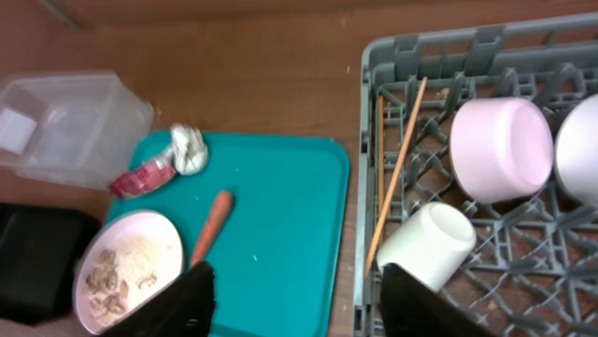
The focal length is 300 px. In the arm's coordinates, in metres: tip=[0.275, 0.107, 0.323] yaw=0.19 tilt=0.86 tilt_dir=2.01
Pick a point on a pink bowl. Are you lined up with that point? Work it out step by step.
Pink bowl: pixel (500, 151)
Spot straight below the gripper: (359, 289)
Error right in the picture ≈ 0.146 m
Error up in the picture ≈ 0.125 m
Picture right, in the arm's axes = (cos(yaw), sin(yaw)) = (cos(0.19), sin(0.19)) = (0.982, 0.189)
Picture up, in the arm's axes = (-sin(yaw), cos(yaw)) = (-0.189, 0.982)
Move = error right · picture right + error up · picture up = 0.146 · (0.982, 0.189) + 0.125 · (-0.189, 0.982) = (0.120, 0.150) m
Goal = tip + move = (0.275, 0.107) + (0.120, 0.150) = (0.395, 0.257) m
Distance to move = √(0.120² + 0.150²) = 0.192 m
Lined up (within 0.02 m)? 0.192 ≥ 0.02, so no
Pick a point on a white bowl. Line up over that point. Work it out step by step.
White bowl: pixel (579, 151)
Spot straight below the gripper: (359, 289)
Error right in the picture ≈ 0.218 m
Error up in the picture ≈ 0.124 m
Picture right, in the arm's axes = (cos(yaw), sin(yaw)) = (cos(0.19), sin(0.19)) = (0.982, 0.189)
Picture up, in the arm's axes = (-sin(yaw), cos(yaw)) = (-0.189, 0.982)
Move = error right · picture right + error up · picture up = 0.218 · (0.982, 0.189) + 0.124 · (-0.189, 0.982) = (0.191, 0.163) m
Goal = tip + move = (0.275, 0.107) + (0.191, 0.163) = (0.466, 0.270) m
Distance to move = √(0.191² + 0.163²) = 0.251 m
Lined up already (within 0.02 m)? 0.251 ≥ 0.02, so no
